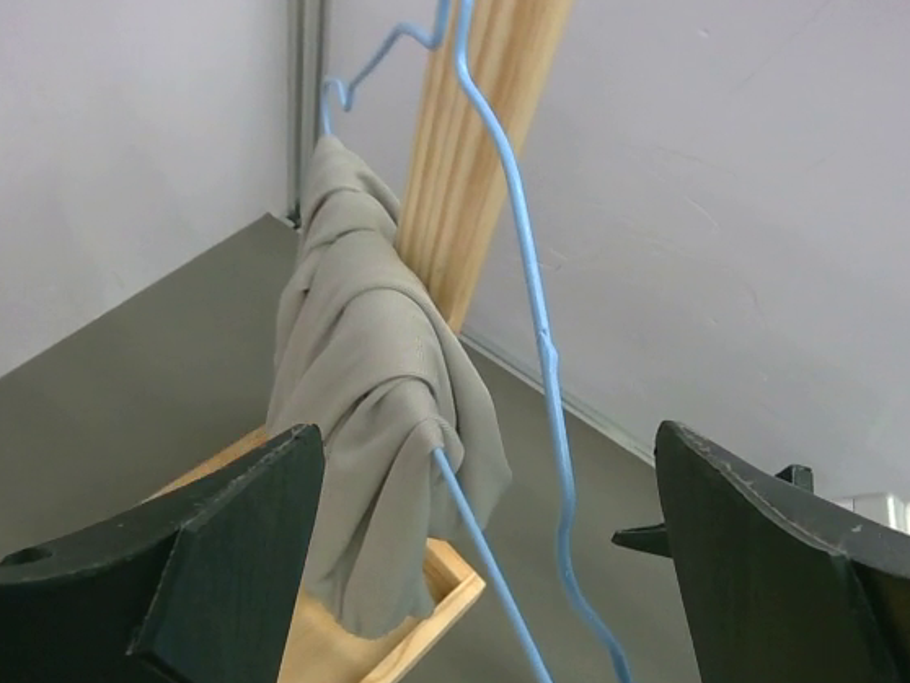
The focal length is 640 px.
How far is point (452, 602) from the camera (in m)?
0.515
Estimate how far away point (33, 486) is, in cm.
54.2
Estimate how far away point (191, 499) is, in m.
0.096
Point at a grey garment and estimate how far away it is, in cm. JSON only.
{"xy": [374, 370], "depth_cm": 26.9}
